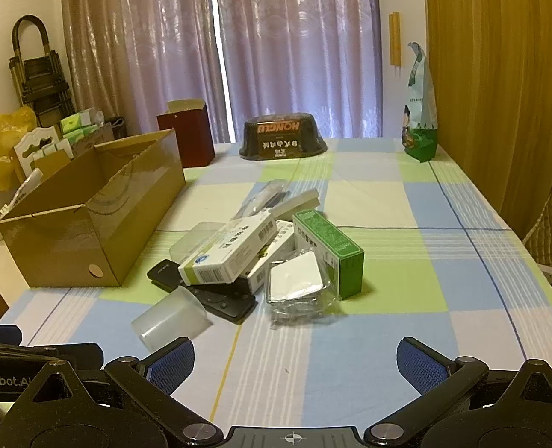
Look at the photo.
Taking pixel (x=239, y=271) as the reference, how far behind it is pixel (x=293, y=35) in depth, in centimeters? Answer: 110.0 centimetres
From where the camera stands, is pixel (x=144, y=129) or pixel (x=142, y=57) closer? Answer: Pixel (x=142, y=57)
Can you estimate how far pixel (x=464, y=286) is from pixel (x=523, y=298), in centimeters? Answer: 8.2 centimetres
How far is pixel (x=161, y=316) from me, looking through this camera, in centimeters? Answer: 31.3 centimetres
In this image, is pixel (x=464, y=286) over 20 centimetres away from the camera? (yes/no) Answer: Yes
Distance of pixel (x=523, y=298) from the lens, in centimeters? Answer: 28.8 centimetres
